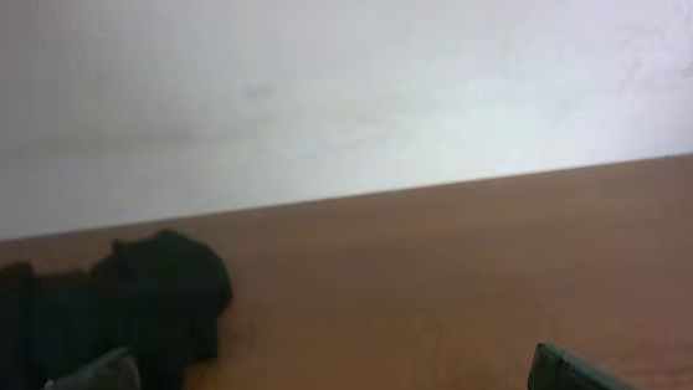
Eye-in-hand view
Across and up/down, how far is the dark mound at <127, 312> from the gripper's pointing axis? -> 16.4 centimeters left and 12.7 centimeters down.
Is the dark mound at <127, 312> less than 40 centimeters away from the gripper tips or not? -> Yes.
